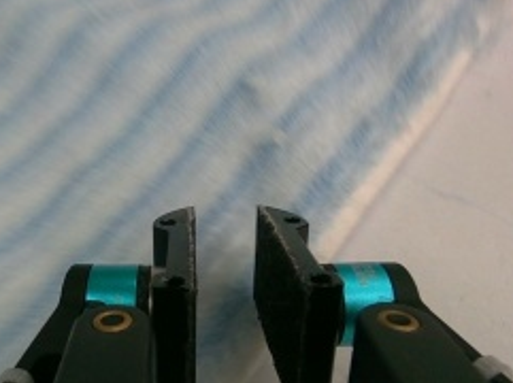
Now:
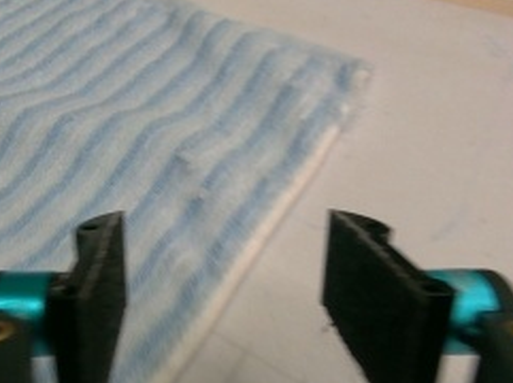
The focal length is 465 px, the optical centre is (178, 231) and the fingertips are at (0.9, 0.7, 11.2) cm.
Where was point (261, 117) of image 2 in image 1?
[360, 33]
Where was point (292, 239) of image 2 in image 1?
[405, 206]
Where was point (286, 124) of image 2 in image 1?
[397, 43]
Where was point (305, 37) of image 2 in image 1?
out of view
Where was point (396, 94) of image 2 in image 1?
out of view
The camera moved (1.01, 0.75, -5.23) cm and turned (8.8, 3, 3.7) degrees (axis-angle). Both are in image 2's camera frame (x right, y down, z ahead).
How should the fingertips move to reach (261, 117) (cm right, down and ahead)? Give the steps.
Match in image 1: (360, 33)
Lens distortion: small
Corrected for the turn = (360, 33) rotated by (-8.8, -3, -3.7) degrees = (314, 106)
Parallax in x = 314 - 261 = 53 px
Pixels from centre = 314 - 178 = 136 px
Depth = (focal length · move right - pixels from centre · move ahead) / parallax = (465 · 1.01 - 136 · (-5.23)) / 53 = (469.65 - (-711.28)) / 53 = 1180.93 / 53 = 22.3 cm
Right of the camera = (x - centre x) · depth / focal length = (261 - 178) · 22.3 / 465 = 4.0 cm
Down from the camera = (y - centre y) · depth / focal length = (117 - 231) · 22.3 / 465 = -5.5 cm
Offset = (right, down, depth) - fingertips = (4.0, -5.5, 22.3) - (0.9, 0.7, 11.2) = (3.1, -6.2, 11.1) cm
Between the fingers? no
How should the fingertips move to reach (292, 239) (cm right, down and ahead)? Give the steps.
Match in image 1: (405, 206)
Lens distortion: small
Corrected for the turn = (405, 206) rotated by (-8.8, -3, -3.7) degrees = (376, 264)
Parallax in x = 376 - 292 = 84 px
Pixels from centre = 376 - 178 = 198 px
Depth = (focal length · move right - pixels from centre · move ahead) / parallax = (465 · 1.01 - 198 · (-5.23)) / 84 = (469.65 - (-1035.54)) / 84 = 1505.19 / 84 = 17.9 cm
Right of the camera = (x - centre x) · depth / focal length = (292 - 178) · 17.9 / 465 = 4.4 cm
Down from the camera = (y - centre y) · depth / focal length = (239 - 231) · 17.9 / 465 = 0.3 cm
Offset = (right, down, depth) - fingertips = (4.4, 0.3, 17.9) - (0.9, 0.7, 11.2) = (3.5, -0.4, 6.7) cm
Between the fingers? no
